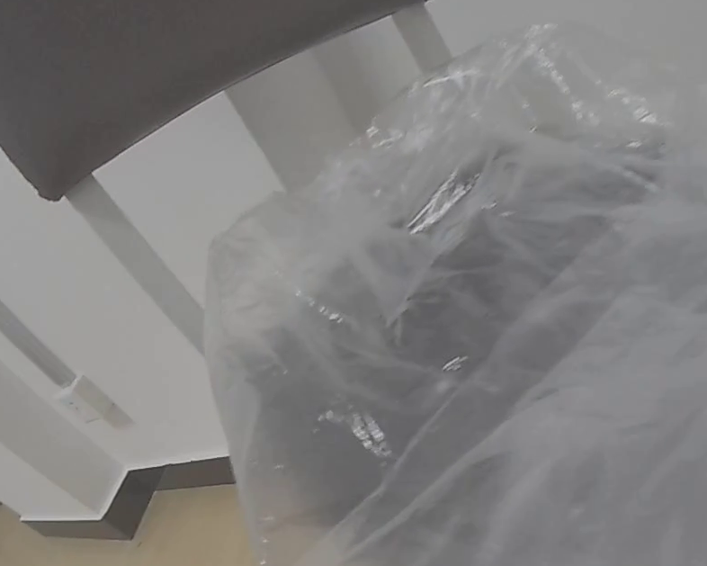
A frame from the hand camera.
Prompt: the depth at the spot at pixel (223, 512), in centimeters?
Response: 86.5 cm

Prompt: The spot at pixel (109, 466) is how far from the camera, in centimeters?
Response: 99.4 cm

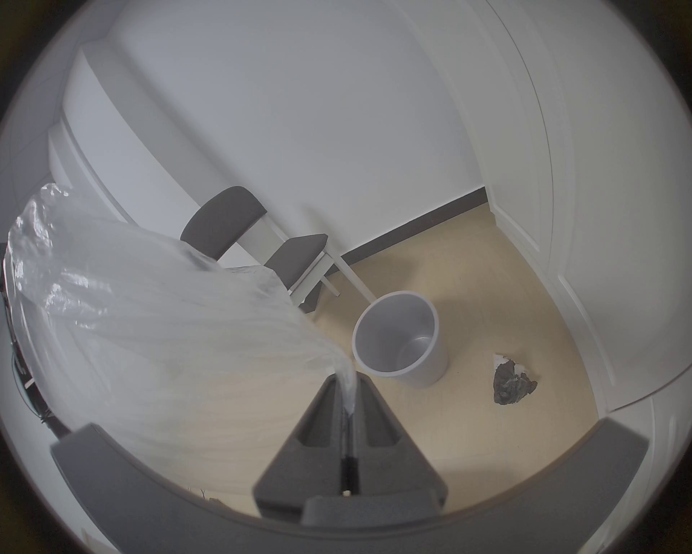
Prompt: the depth at the spot at pixel (374, 335), in centimeters?
Response: 53.8 cm

Prompt: The spot at pixel (370, 274) is how far from the camera, in centimeters?
Response: 102.4 cm

